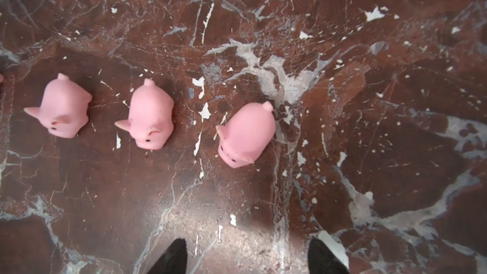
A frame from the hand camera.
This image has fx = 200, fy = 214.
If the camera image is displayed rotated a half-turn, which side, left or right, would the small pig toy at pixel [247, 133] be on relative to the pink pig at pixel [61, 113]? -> Left.
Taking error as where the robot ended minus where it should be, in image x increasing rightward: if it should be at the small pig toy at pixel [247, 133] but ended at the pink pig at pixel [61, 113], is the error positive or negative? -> Negative.
